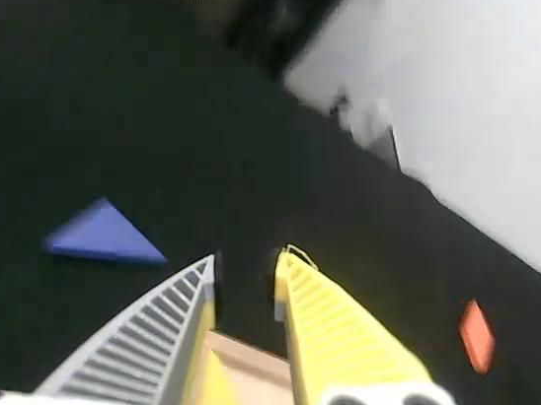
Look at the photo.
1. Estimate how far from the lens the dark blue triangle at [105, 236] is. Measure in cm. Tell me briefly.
It's roughly 25.6 cm from the lens.
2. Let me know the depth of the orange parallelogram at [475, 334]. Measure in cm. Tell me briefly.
Close to 42.3 cm.
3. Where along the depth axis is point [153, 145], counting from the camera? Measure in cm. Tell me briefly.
That's 33.0 cm.
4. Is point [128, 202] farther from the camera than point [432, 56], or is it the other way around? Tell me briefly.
Probably point [432, 56].
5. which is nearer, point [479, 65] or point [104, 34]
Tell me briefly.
Point [104, 34] sits closer.
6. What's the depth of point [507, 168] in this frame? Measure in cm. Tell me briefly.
About 92.3 cm from the camera.
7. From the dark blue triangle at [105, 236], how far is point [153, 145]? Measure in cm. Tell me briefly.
About 9.8 cm apart.
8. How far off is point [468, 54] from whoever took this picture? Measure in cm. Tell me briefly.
Close to 99.3 cm.
